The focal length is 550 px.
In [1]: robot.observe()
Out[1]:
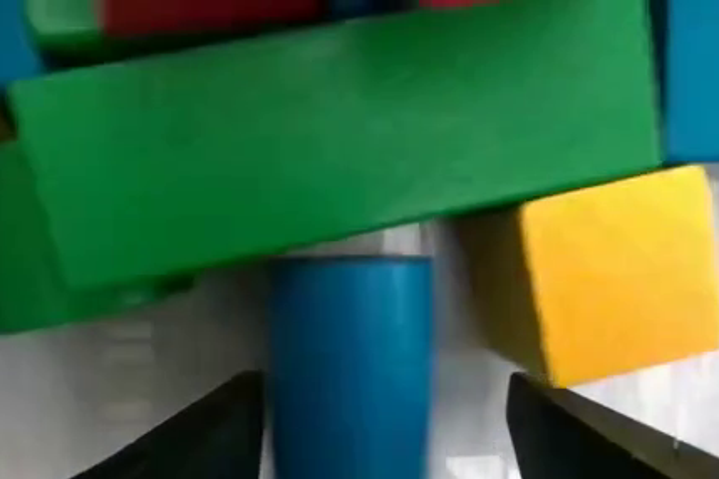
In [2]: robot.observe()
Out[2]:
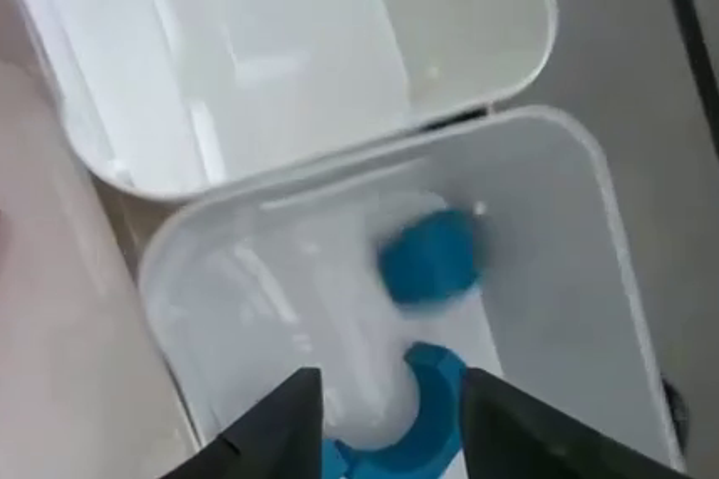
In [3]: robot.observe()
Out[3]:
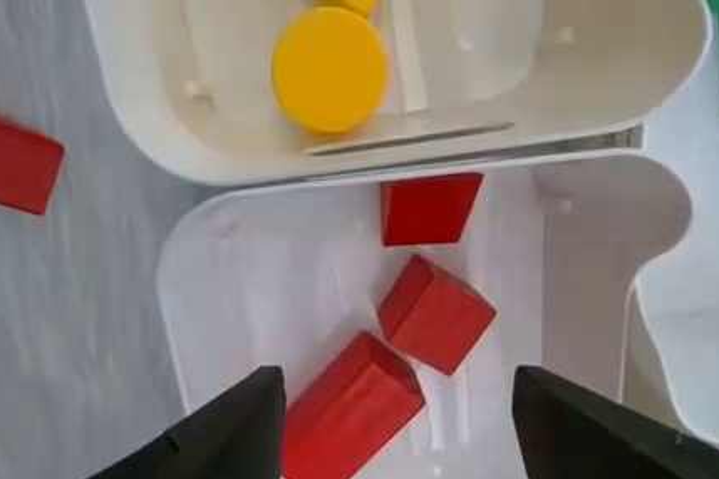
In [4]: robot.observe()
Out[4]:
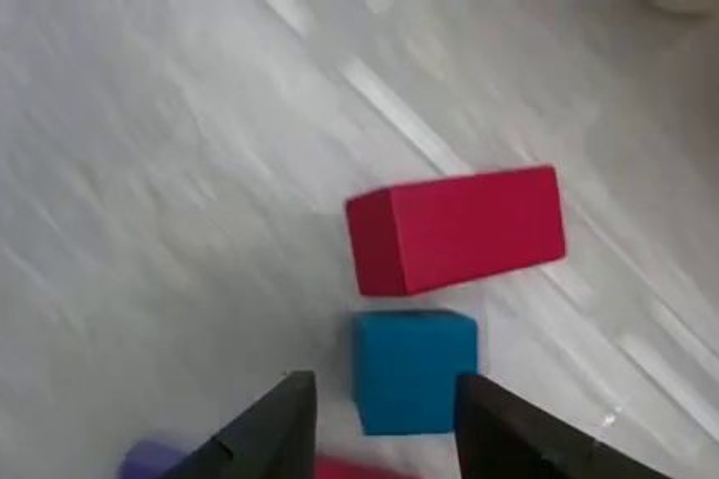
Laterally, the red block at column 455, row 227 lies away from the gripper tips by 21 millimetres right.
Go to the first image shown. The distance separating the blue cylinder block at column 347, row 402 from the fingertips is 23 millimetres.
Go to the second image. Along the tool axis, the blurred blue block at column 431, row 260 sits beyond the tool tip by 114 millimetres.
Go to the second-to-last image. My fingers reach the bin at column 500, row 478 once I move 65 millimetres right, 112 millimetres down and 114 millimetres forward.
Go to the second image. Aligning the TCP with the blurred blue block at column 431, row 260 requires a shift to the right.
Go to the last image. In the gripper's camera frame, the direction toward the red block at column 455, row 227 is up.
